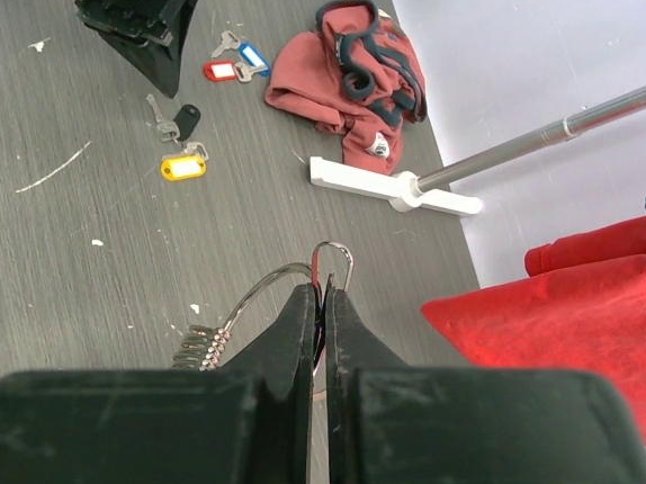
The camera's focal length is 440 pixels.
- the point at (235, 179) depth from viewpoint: 50 centimetres
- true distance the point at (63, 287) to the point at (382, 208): 42 centimetres
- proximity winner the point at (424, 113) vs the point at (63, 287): The point at (63, 287)
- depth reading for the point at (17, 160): 37 centimetres
